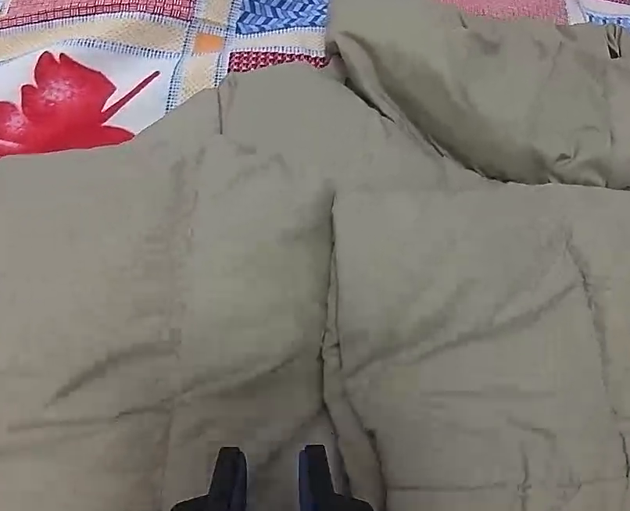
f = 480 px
I want to know how far pixel [338, 348] is from the camera. About 14.9 cm
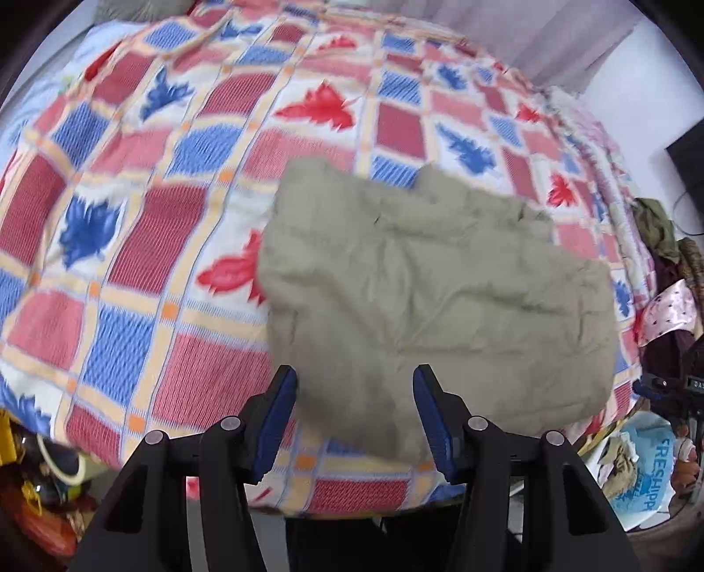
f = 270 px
I want to know how far pixel [428, 476] is from the camera. About 22.8 cm
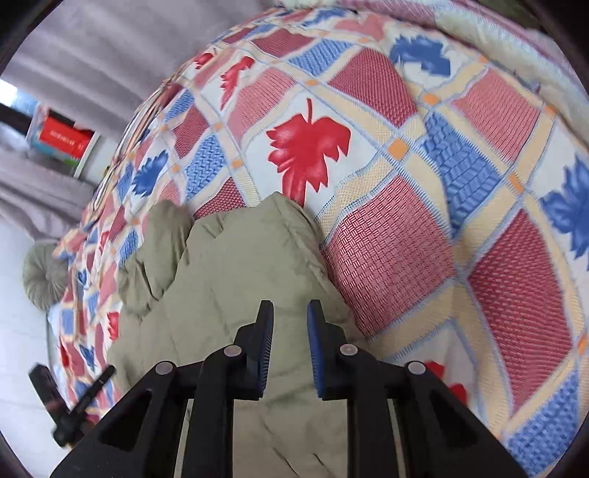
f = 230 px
I want to know how far pixel [419, 161] is from the camera. About 15.8 cm
